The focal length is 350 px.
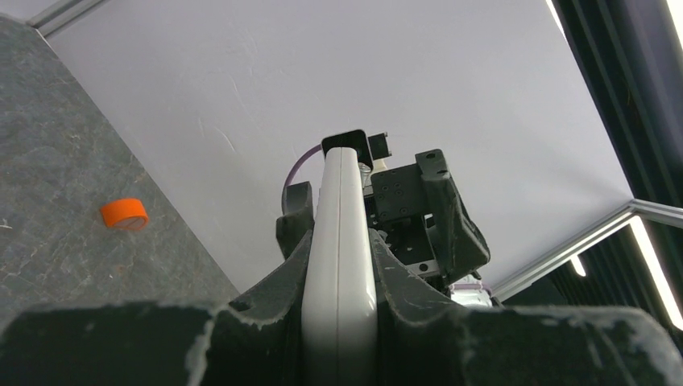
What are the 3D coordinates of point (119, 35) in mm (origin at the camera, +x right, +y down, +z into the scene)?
(-456, -318, 690)

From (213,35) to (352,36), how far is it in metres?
0.287

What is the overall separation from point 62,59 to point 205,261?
0.487m

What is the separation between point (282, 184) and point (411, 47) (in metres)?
0.410

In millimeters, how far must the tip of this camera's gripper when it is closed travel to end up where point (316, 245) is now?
55

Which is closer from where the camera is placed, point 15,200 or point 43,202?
point 15,200

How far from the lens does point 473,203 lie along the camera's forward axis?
831 mm

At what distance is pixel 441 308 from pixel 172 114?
0.782 m

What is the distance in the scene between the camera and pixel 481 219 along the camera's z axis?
84.2 centimetres

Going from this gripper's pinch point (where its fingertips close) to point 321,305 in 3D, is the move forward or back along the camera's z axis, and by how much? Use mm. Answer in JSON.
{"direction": "back", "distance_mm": 77}

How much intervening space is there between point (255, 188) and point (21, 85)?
409 millimetres

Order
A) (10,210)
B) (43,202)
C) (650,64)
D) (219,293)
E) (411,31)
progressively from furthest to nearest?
(650,64), (411,31), (219,293), (43,202), (10,210)

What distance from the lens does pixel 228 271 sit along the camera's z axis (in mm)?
778

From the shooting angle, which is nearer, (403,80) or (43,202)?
(43,202)

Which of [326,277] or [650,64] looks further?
[650,64]

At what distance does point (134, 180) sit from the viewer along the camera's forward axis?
2.097ft

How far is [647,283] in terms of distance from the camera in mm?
3011

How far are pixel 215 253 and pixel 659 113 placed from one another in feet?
8.066

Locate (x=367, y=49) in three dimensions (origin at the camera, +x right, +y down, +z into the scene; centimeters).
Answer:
(4.4, -30.8, 73.9)

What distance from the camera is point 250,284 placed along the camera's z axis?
0.801m

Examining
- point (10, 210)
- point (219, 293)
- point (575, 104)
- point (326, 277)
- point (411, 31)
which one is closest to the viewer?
point (326, 277)

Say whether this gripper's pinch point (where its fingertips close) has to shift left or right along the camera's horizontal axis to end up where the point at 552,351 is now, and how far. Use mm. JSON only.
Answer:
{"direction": "right", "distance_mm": 21}

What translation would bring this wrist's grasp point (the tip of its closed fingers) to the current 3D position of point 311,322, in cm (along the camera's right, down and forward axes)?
(-0.5, 0.7, -7.9)

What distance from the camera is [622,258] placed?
10.395ft

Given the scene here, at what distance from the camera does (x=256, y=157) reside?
760mm

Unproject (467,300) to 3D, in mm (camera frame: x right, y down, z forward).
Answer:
(168, 148, 482)

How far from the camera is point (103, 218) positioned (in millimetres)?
506
